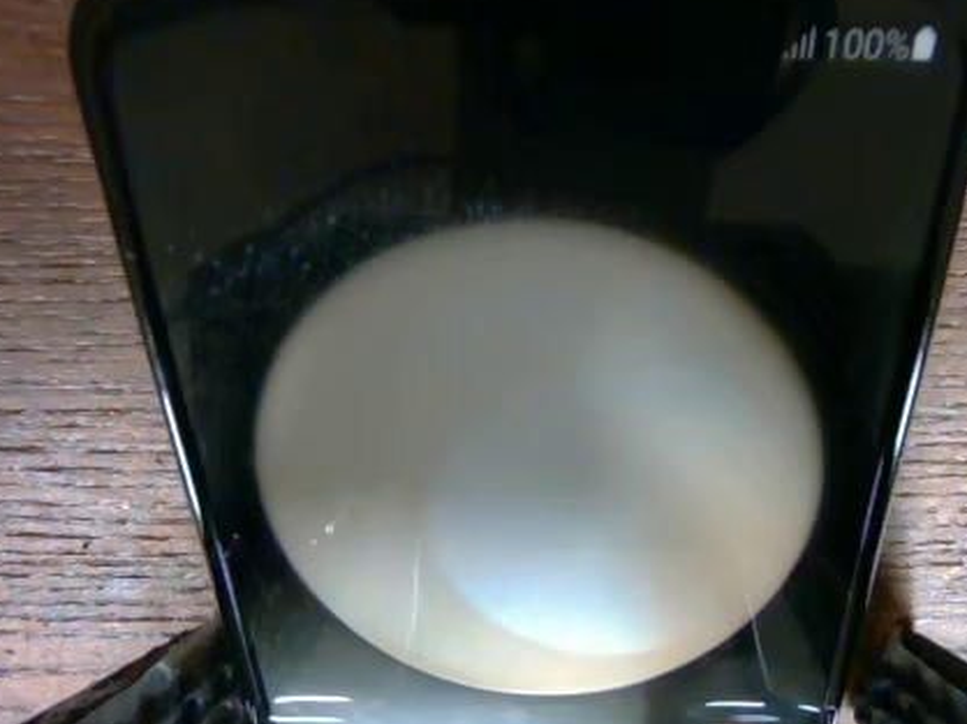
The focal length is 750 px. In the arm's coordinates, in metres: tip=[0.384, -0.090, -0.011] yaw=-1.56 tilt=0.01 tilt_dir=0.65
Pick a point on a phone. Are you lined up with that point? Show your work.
Phone: pixel (739, 121)
Where the gripper would land: (569, 667)
Error right in the picture ~ 0.015 m
Error up in the picture ~ 0.066 m
Picture right, in the arm's axes = (cos(yaw), sin(yaw)) = (cos(-1.56), sin(-1.56)) = (0.011, -1.000)
Picture up, in the arm's axes = (-sin(yaw), cos(yaw)) = (1.000, 0.011)
Move = error right * picture right + error up * picture up = 0.015 * (0.011, -1.000) + 0.066 * (1.000, 0.011) = (0.066, -0.014) m
Target = tip + move = (0.384, -0.090) + (0.066, -0.014) = (0.450, -0.104) m
Distance to move = sqrt(0.066**2 + (-0.014)**2) = 0.067 m
Lined up (within 0.02 m)? 0.067 >= 0.02, so no
